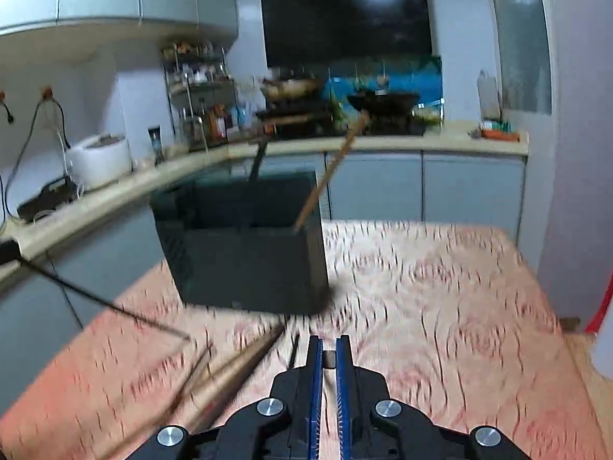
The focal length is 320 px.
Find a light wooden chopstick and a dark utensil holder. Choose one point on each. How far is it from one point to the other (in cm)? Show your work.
Light wooden chopstick: pixel (301, 219), depth ≈ 31.9 cm
Dark utensil holder: pixel (227, 259), depth ≈ 36.4 cm
Offset across the image ≈ 10.0 cm
Depth offset = 36.4 - 31.9 = 4.5 cm
Total distance = √(offset across the image² + depth offset²) = √(10.0² + 4.5²) = 11.0 cm
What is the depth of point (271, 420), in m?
0.073
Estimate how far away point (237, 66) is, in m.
1.554
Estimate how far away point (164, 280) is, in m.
0.500
